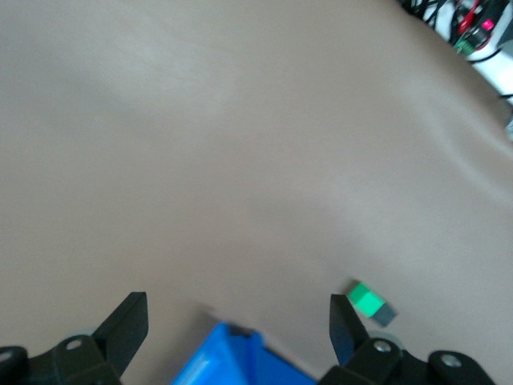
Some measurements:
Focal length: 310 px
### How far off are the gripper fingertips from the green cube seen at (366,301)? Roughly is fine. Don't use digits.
Forty-two centimetres

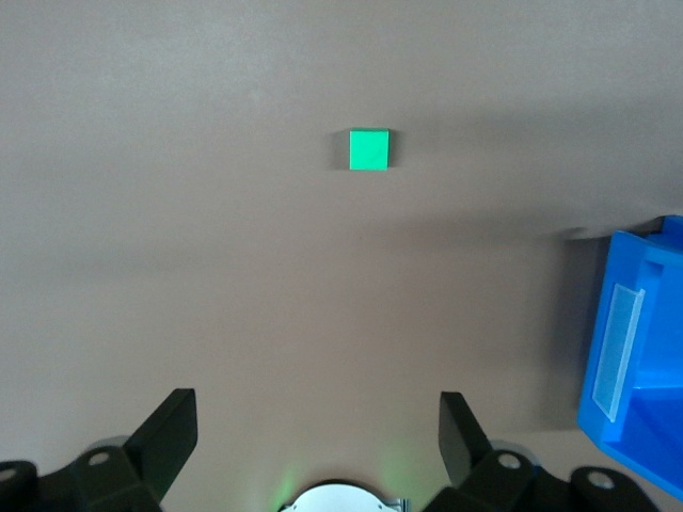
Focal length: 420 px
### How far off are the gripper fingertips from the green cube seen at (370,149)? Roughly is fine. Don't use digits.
Twenty-seven centimetres

